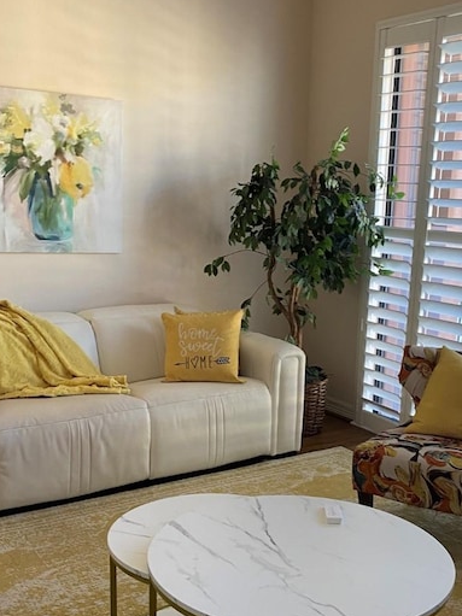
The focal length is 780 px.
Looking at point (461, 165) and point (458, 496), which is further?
point (461, 165)

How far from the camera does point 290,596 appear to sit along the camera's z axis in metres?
1.80

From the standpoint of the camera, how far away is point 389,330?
14.7ft

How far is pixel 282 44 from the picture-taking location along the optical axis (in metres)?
4.99

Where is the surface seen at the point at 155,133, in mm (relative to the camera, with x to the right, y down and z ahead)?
(-429, -984, 4563)

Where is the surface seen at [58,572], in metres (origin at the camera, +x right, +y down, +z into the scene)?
(-0.64, 0.97, 2.82)

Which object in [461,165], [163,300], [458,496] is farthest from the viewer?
[163,300]

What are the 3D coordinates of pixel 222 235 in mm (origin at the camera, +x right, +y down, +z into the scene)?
(-51, -439, 4873)

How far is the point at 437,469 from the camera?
2966mm

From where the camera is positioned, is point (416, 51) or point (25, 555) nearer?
point (25, 555)

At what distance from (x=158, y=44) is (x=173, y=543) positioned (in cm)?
323

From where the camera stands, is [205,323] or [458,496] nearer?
[458,496]

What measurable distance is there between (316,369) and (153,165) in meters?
1.53

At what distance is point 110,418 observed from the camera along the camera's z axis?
3.51 meters

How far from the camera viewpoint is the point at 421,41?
13.9ft

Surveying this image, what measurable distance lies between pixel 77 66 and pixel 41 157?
1.73ft

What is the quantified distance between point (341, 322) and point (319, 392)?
1.88 ft

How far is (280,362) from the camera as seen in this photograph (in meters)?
4.06

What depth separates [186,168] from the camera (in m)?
4.70

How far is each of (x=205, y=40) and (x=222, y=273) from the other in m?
1.34

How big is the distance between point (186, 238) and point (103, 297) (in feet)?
2.08

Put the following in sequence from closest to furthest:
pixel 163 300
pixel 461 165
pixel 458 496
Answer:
pixel 458 496
pixel 461 165
pixel 163 300

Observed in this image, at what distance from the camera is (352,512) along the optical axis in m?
2.33
